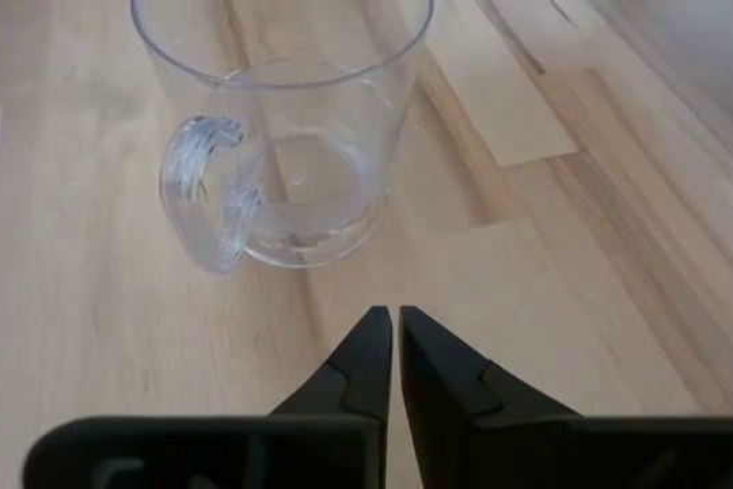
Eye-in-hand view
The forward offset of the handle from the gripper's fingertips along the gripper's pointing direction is seventy-eight millimetres.
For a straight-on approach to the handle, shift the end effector seventy-one millimetres to the left and fifteen millimetres up.
